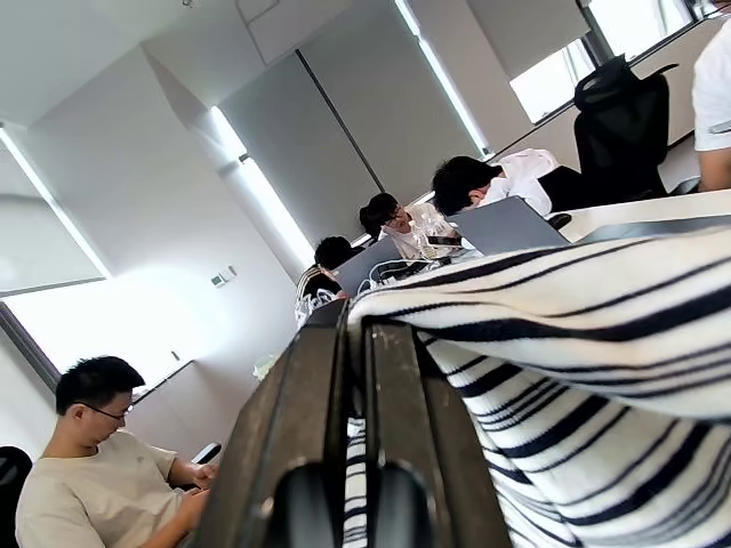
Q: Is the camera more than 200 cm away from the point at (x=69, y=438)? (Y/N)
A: N
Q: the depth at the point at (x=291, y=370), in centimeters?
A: Close to 6.7 cm.
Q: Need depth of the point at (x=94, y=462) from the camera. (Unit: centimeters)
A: Maybe 99.8 cm.
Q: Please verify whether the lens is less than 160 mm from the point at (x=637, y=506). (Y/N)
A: Y
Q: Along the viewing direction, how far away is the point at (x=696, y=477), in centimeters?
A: That's 8.6 cm.
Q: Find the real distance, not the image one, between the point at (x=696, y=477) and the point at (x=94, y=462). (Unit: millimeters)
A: ~1342 mm
